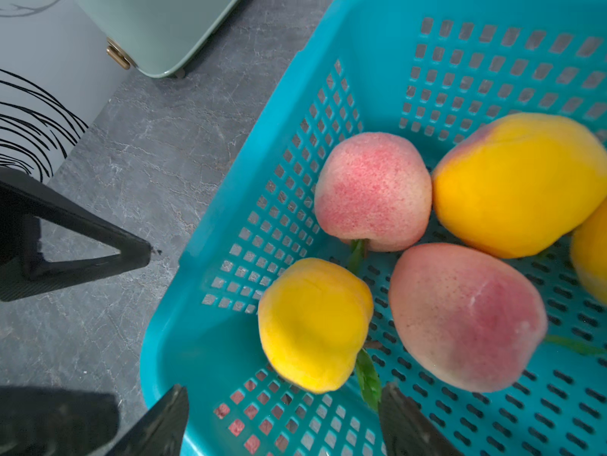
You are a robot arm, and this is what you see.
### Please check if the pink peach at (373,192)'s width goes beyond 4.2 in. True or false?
False.

